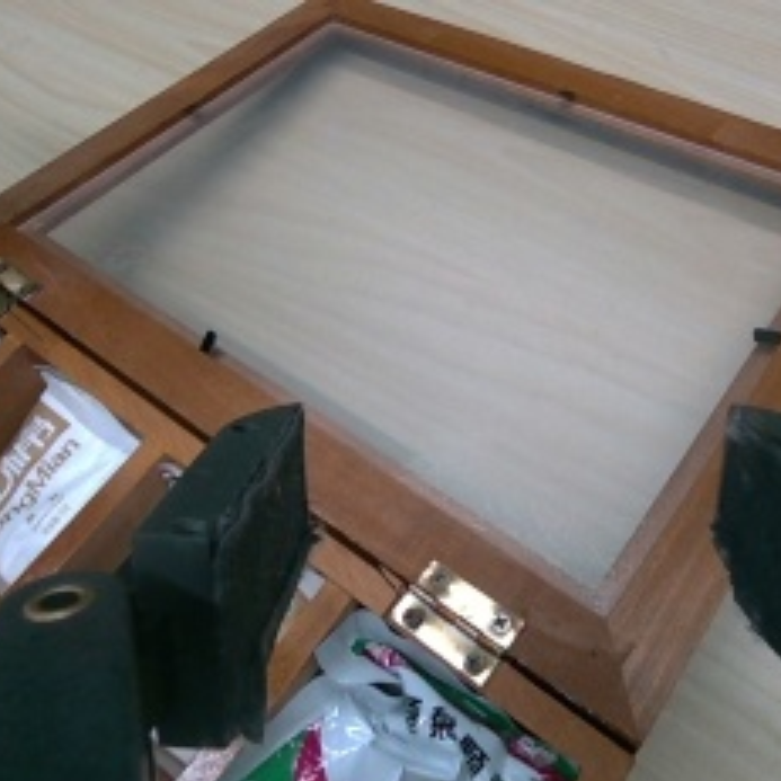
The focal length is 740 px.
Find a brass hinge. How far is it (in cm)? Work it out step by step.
Position in the image: (447, 613)
Opposite edges: (411, 592), (501, 653)
Span in the image = sqrt((501 - 411)^2 + (653 - 592)^2) = 109 px
True span ≈ 2.2 cm
Distance from the camera = focal length * true span / span in the image = 740 * 2.2 / 109 = 14.9 cm
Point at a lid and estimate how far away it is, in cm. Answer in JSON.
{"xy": [410, 228], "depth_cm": 26.9}
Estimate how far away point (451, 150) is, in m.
0.283
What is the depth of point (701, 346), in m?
0.227
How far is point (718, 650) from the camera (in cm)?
18.7
